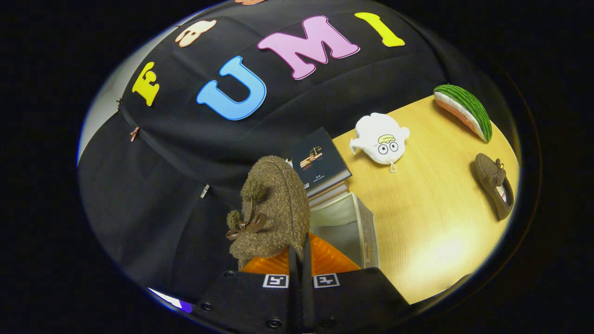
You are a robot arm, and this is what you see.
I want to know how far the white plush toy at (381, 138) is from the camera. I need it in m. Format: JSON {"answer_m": 0.387}
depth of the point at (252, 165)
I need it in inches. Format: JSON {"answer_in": 35.4}
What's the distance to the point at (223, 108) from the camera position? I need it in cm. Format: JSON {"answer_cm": 60.5}
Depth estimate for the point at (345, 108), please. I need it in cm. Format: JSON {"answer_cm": 65.7}
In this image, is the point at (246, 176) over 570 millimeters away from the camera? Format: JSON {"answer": true}
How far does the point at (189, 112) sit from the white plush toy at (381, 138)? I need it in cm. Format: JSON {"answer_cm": 86.9}
